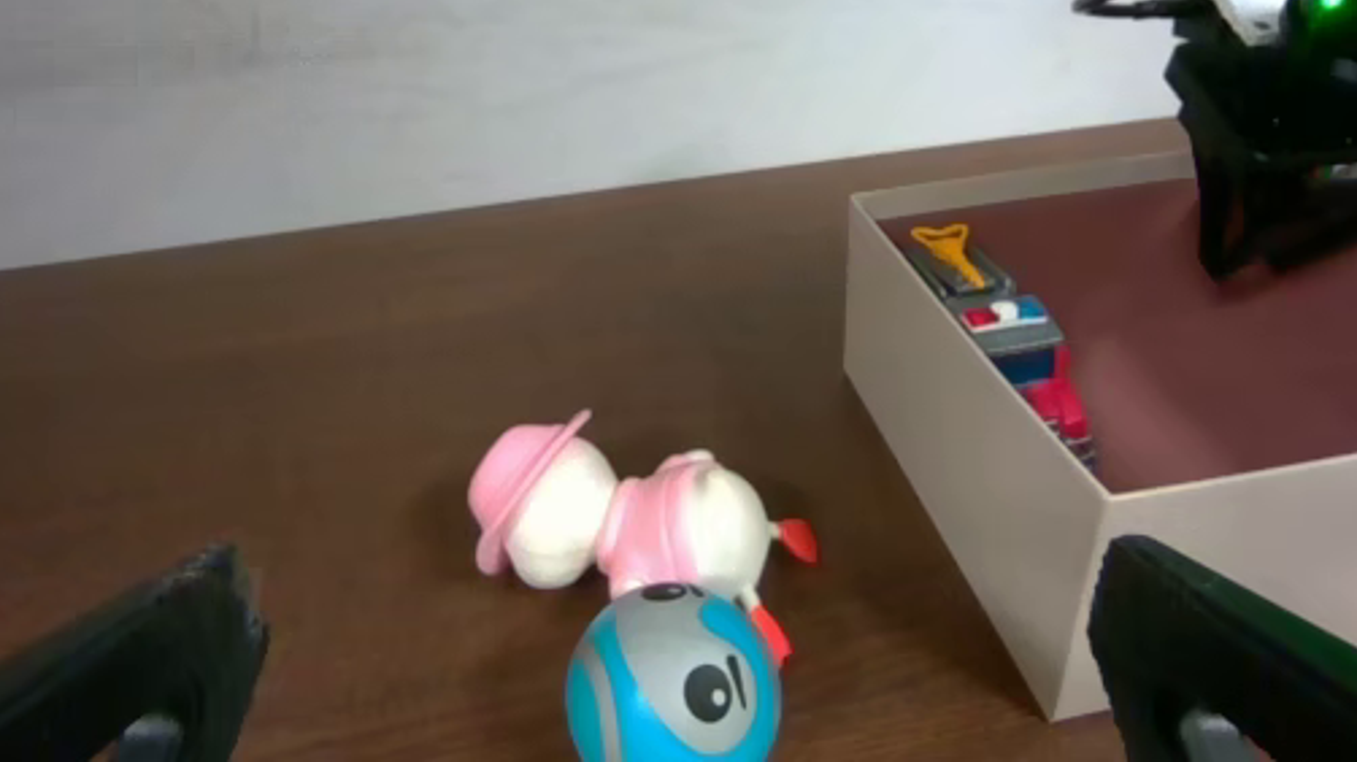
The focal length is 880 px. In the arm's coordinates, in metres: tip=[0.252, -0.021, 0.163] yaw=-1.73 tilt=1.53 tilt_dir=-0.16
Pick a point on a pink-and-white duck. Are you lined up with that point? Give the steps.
Pink-and-white duck: at (625, 517)
Spot straight below the gripper: below the image
Offset right in the image: about -0.028 m
Offset up in the image: about 0.155 m
Image right, in the arm's axes = (cos(yaw), sin(yaw)) = (cos(-1.73), sin(-1.73)) = (-0.159, -0.987)
Image up, in the arm's axes = (-sin(yaw), cos(yaw)) = (0.987, -0.159)
Move = offset right * image right + offset up * image up = -0.028 * (-0.159, -0.987) + 0.155 * (0.987, -0.159) = (0.157, 0.003) m
New position = tip + move = (0.252, -0.021) + (0.157, 0.003) = (0.409, -0.018) m
Length of the move = sqrt(0.157^2 + 0.003^2) = 0.157 m
Lined up (within 0.02 m)? 0.157 >= 0.02, so no
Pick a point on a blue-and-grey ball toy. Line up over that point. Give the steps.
Blue-and-grey ball toy: at (671, 682)
Spot straight below the gripper: below the image
Offset right in the image: about -0.009 m
Offset up in the image: about 0.076 m
Image right, in the arm's axes = (cos(yaw), sin(yaw)) = (cos(-1.73), sin(-1.73)) = (-0.159, -0.987)
Image up, in the arm's axes = (-sin(yaw), cos(yaw)) = (0.987, -0.159)
Move = offset right * image right + offset up * image up = -0.009 * (-0.159, -0.987) + 0.076 * (0.987, -0.159) = (0.076, -0.003) m
New position = tip + move = (0.252, -0.021) + (0.076, -0.003) = (0.328, -0.024) m
Length of the move = sqrt(0.076^2 + (-0.003)^2) = 0.076 m
Already lined up (within 0.02 m)? 0.076 >= 0.02, so no
